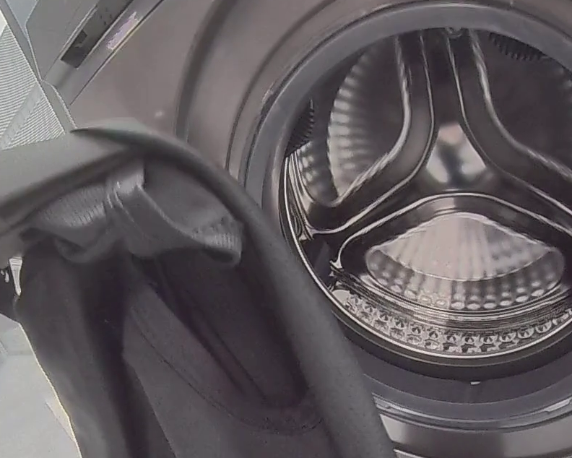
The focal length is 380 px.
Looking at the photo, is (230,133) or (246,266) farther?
(230,133)

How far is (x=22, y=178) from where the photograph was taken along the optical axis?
99 millimetres

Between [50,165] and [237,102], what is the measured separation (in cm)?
21.7

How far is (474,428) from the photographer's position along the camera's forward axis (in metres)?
0.30

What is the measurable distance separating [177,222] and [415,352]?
35.7cm

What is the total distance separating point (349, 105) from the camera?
22.36 inches

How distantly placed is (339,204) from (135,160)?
527 millimetres

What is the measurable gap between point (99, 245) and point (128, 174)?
0.081ft

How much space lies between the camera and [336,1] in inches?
9.73

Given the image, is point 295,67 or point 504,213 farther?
point 504,213

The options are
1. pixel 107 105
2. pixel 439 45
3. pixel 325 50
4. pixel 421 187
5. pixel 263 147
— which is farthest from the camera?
pixel 421 187

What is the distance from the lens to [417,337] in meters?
0.42

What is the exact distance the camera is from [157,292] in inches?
4.67

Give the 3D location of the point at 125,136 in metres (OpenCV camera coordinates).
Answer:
(-0.050, -0.032, 0.116)

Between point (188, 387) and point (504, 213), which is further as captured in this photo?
point (504, 213)

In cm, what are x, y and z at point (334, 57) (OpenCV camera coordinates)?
(3.6, -11.3, 25.4)

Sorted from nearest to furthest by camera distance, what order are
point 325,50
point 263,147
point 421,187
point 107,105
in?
point 325,50
point 263,147
point 107,105
point 421,187

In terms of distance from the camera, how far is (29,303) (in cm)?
10.6

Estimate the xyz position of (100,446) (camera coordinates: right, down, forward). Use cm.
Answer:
(-6.5, 7.9, 10.9)

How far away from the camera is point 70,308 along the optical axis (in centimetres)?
10.8

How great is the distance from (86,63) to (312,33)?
8.90 inches

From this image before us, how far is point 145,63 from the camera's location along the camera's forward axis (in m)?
0.31

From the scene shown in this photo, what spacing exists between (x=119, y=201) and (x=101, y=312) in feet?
0.14
